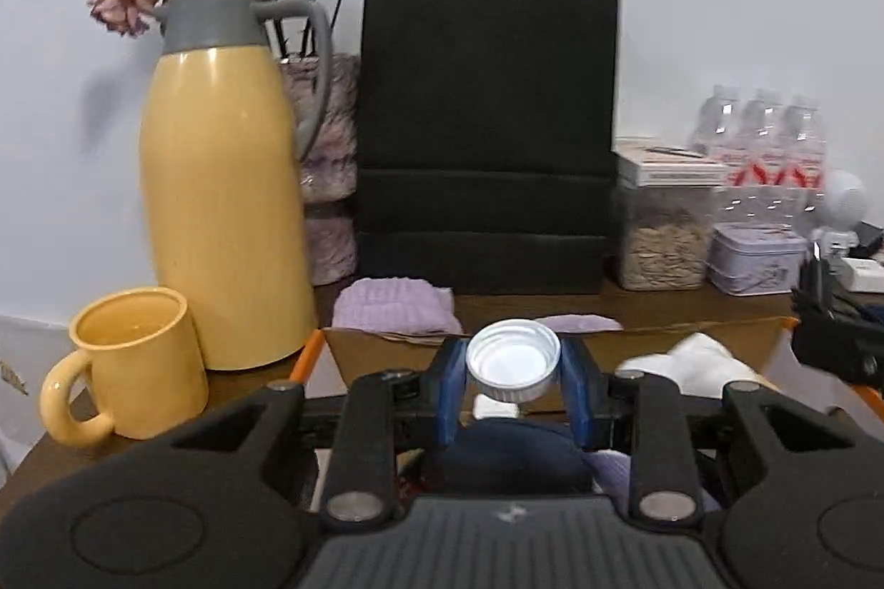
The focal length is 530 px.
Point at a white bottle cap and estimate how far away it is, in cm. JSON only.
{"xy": [513, 358], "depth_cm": 14.2}
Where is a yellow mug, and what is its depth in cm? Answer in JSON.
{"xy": [134, 364], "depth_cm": 26.9}
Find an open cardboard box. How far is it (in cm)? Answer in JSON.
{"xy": [396, 348], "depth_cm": 32.6}
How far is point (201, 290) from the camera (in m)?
0.35
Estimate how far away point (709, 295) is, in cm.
56.1
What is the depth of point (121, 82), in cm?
55.9
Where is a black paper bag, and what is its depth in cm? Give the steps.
Pixel: (488, 132)
Edges: (357, 129), (613, 135)
Span in pixels = sqrt((613 - 357)^2 + (135 - 129)^2) = 256 px
Actual span: about 25.4 cm
Depth = focal length * actual span / span in pixels = 530 * 25.4 / 256 = 52.6 cm
